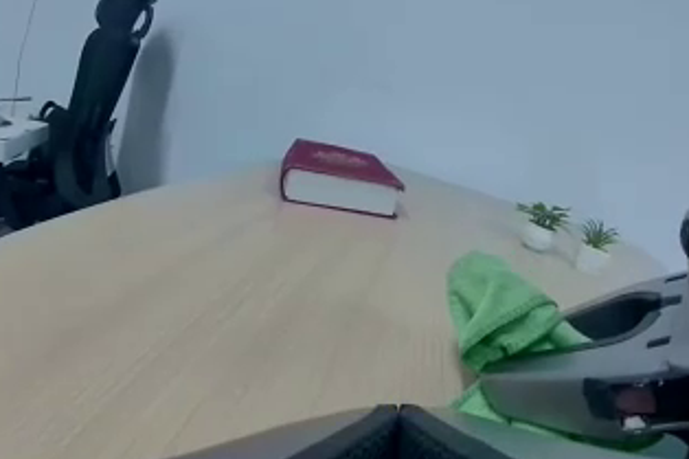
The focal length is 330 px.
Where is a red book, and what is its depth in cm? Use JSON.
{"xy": [332, 176], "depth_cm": 44.7}
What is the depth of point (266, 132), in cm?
109.4
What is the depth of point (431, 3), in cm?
86.0
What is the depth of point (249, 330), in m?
0.21
